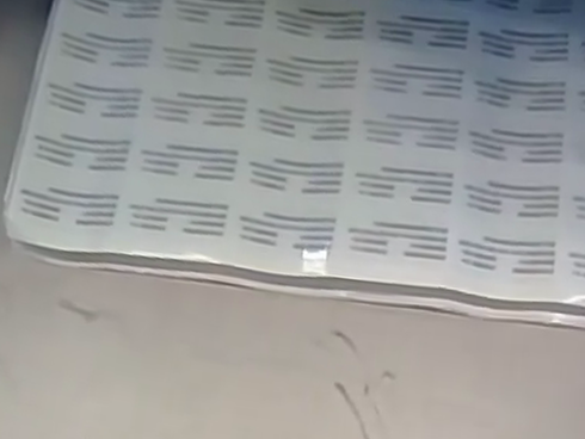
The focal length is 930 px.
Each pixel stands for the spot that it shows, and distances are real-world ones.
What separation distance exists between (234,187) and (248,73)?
0.039 meters

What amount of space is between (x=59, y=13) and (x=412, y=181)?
0.124 m

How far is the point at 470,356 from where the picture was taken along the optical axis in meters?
0.265

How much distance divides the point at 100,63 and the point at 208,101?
3.7 cm

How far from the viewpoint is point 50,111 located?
0.964 feet

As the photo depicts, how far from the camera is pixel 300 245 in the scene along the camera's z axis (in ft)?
0.898

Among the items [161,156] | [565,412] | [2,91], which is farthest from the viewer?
[2,91]

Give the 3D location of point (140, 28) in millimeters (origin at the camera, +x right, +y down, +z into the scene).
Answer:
(-48, -60, 308)

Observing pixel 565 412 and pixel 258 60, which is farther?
pixel 258 60

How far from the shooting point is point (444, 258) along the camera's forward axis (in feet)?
0.872

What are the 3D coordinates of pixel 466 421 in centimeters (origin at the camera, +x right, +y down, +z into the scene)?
(4.9, 5.7, 25.8)

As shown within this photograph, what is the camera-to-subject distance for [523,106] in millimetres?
288

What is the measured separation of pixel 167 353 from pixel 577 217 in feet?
0.415

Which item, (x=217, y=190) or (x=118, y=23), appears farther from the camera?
(x=118, y=23)

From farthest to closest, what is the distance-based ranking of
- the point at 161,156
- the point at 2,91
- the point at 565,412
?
1. the point at 2,91
2. the point at 161,156
3. the point at 565,412

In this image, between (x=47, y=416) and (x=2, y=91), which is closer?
(x=47, y=416)

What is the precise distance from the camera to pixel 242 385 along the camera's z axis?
0.877 ft

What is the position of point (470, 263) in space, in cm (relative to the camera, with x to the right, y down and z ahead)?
(5.2, 1.2, 26.6)

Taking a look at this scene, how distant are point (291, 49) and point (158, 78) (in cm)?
4.3

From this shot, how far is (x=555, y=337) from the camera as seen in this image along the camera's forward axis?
0.265m

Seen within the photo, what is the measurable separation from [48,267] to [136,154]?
0.043m

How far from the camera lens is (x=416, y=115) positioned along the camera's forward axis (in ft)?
0.943

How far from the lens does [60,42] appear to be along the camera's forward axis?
303mm
